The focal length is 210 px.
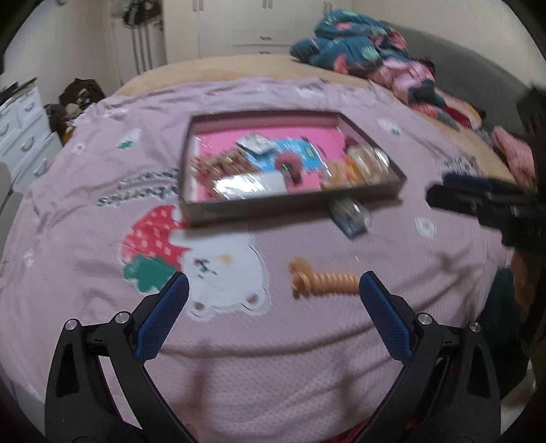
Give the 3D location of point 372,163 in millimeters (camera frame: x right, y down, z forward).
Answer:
(135, -74, 257)

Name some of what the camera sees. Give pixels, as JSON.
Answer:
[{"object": "pink bedspread", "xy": [85, 222]}, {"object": "orange spiral hair tie", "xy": [324, 280]}]

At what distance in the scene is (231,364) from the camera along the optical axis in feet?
0.434

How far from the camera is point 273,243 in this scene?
0.214 metres

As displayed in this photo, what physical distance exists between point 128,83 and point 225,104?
95.1 cm

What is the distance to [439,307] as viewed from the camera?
16.6 cm

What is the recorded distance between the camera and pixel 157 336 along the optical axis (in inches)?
2.69

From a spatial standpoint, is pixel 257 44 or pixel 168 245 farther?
pixel 257 44

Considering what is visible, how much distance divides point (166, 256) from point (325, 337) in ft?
0.555

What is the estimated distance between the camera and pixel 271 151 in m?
0.318

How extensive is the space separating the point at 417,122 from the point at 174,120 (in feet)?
2.251

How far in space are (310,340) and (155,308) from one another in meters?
0.126

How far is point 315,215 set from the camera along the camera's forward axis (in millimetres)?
242

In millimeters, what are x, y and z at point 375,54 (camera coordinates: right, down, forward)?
(569, -901, 789)

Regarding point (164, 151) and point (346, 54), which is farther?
point (346, 54)

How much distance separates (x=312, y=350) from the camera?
0.475ft

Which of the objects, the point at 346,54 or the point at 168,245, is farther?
the point at 346,54

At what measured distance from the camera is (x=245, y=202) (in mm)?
210
